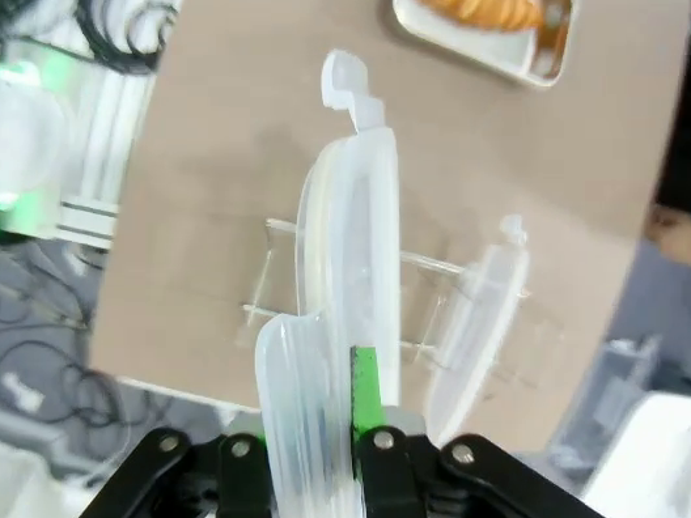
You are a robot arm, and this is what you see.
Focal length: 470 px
Input: Judging by depth only, is the point at (445,203) nearer to the viewer than the point at (53,340)?
Output: yes
Input: What is the true 3D distance from the point at (113,457) to the point at (265,45), in millimetres?
Output: ~1490 mm
Input: Compute the depth of the point at (480,373) in camera coordinates. (Unit: millimetres)
Output: ~343 mm
Input: Give the depth of the point at (113,457) relative to the camera. (Unit: millimetres)
Output: ~1385 mm
Input: The point at (111,119) and the point at (265,45): which one is nearer to the camera?
Output: the point at (265,45)
Input: Judging from the image, how far is the point at (29,408) from the point at (480,373), in millimetres?
Output: ~1548 mm
